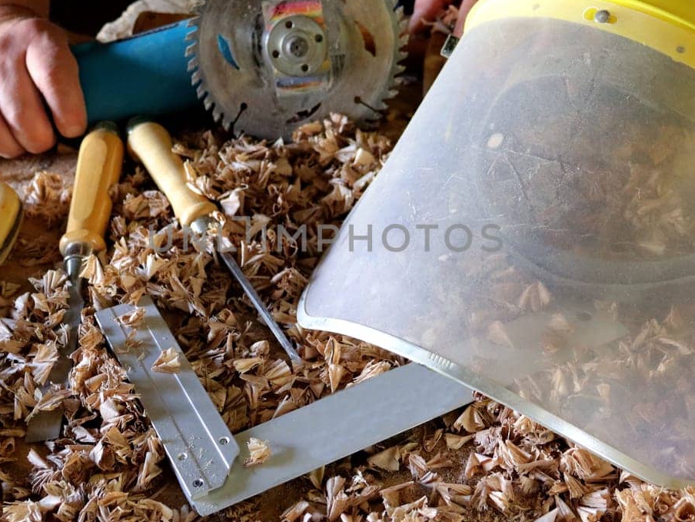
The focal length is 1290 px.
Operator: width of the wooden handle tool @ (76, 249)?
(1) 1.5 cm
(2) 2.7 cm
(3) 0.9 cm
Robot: 2
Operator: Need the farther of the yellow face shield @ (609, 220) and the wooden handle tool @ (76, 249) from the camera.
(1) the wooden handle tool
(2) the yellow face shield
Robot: 1
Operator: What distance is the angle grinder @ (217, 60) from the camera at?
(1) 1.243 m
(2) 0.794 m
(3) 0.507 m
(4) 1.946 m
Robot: 2
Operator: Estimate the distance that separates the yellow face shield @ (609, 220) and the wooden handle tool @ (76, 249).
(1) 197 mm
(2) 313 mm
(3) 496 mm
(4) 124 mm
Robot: 2
